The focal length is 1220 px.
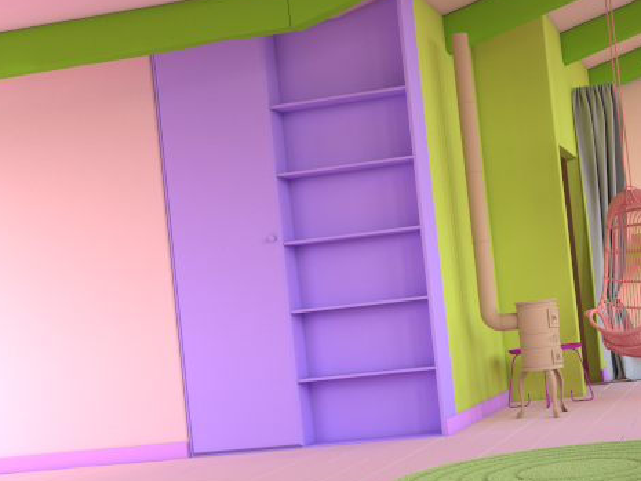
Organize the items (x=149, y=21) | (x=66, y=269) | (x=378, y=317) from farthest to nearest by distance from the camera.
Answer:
(x=66, y=269) > (x=378, y=317) > (x=149, y=21)

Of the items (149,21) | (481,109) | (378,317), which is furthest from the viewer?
(481,109)

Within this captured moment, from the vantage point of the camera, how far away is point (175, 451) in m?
8.64

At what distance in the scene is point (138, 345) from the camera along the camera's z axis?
879cm

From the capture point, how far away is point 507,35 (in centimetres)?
1017

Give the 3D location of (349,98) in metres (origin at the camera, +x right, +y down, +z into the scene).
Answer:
(0.20, -0.97, 8.38)

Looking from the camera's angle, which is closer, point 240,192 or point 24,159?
point 240,192

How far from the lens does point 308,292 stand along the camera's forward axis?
339 inches

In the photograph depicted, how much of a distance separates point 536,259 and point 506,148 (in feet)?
3.19

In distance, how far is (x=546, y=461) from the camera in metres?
5.81

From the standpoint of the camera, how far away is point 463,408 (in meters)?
8.55

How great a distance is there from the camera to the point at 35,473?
8831 millimetres

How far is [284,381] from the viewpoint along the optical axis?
8387mm

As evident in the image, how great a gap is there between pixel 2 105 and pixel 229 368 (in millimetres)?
2577

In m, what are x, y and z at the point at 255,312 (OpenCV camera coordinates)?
(-0.44, 0.49, 8.47)

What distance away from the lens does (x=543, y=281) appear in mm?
10005

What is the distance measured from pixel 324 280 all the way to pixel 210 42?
1834 mm

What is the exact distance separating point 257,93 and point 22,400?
2.80 metres

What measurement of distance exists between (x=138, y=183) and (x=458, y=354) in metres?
2.55

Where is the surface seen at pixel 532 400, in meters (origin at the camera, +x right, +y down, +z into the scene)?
(1.76, 1.33, 10.01)

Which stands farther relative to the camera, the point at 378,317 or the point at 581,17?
the point at 581,17

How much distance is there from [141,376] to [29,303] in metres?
1.02

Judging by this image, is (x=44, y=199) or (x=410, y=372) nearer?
(x=410, y=372)
